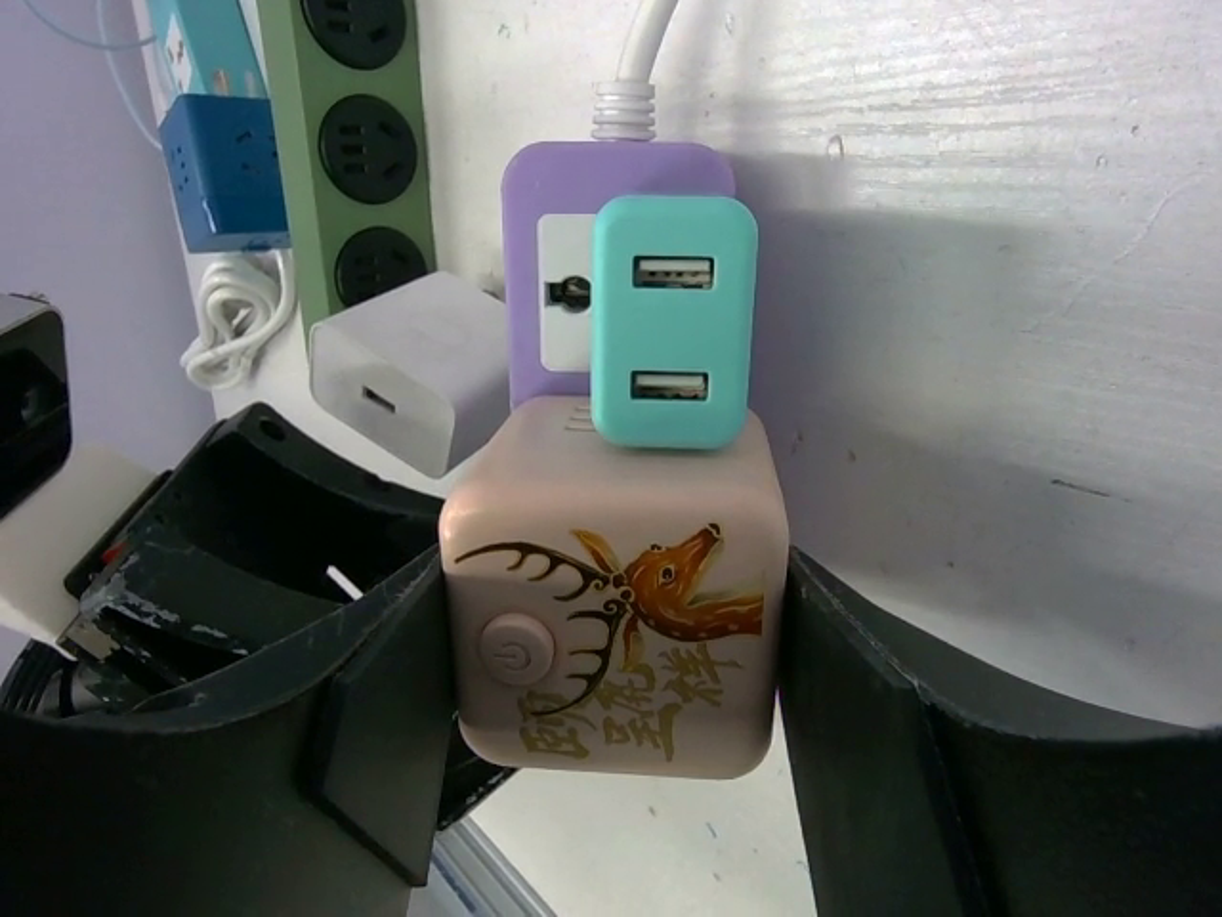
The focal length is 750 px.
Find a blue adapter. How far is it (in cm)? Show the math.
Location: (673, 314)
Edges: (666, 448), (677, 198)
Apparent size = √((677 - 666)² + (448 - 198)²) = 250 px
Physical size ≈ 4.0 cm
Depth = focal length × physical size / apparent size = 750 × 4.0 / 250 = 12.0 cm
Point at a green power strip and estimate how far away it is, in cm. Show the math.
Location: (340, 58)
Edges: (281, 166), (423, 148)
Apparent size = √((423 - 281)² + (166 - 148)²) = 143 px
Physical size ≈ 5.1 cm
Depth = focal length × physical size / apparent size = 750 × 5.1 / 143 = 26.7 cm
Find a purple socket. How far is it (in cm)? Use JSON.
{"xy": [575, 176], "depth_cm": 14.6}
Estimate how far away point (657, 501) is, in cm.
11.6
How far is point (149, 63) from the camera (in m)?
0.568
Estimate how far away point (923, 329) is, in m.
0.151
